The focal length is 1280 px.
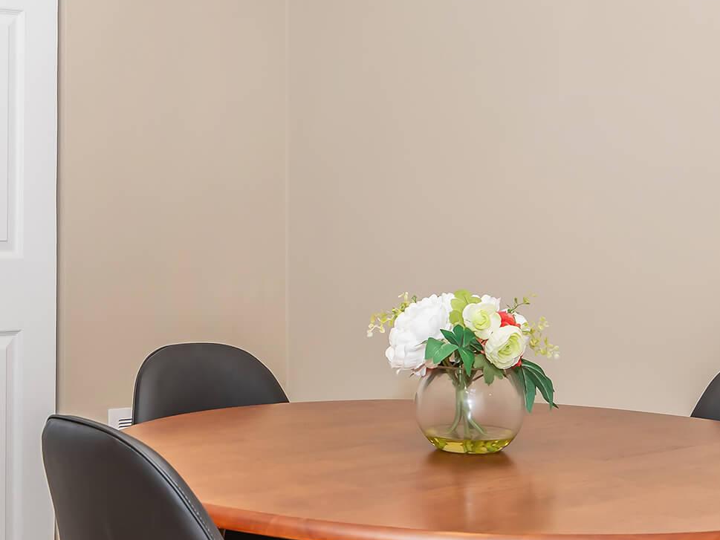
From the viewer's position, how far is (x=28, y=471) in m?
3.28

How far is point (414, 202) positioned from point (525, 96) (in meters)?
0.44

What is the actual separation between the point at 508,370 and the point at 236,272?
1.91 meters

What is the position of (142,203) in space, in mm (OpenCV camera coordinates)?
(-606, -185, 3519)

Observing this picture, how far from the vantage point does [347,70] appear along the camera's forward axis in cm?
370

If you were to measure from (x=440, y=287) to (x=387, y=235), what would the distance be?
0.79ft

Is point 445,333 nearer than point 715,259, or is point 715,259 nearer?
point 445,333

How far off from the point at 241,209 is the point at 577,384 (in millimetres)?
1150

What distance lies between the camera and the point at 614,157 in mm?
3071

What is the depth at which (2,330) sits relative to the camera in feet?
10.6

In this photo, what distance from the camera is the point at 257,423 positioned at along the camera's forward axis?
86.7 inches

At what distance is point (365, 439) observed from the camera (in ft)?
6.77

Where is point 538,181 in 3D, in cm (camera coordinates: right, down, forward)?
(43, -21, 322)

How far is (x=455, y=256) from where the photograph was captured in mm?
3407

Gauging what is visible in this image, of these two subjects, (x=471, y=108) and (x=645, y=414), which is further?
(x=471, y=108)

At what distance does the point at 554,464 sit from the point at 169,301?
6.24ft

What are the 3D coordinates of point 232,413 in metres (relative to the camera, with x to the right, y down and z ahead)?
(-0.23, 0.26, 2.32)

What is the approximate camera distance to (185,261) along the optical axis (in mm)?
3623

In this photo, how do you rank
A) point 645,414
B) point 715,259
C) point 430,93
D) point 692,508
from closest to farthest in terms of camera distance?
point 692,508, point 645,414, point 715,259, point 430,93

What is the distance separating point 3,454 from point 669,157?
5.86 ft

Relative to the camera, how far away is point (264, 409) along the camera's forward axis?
7.83 feet

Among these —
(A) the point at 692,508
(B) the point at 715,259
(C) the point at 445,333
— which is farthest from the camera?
(B) the point at 715,259

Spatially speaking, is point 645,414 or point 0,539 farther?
point 0,539
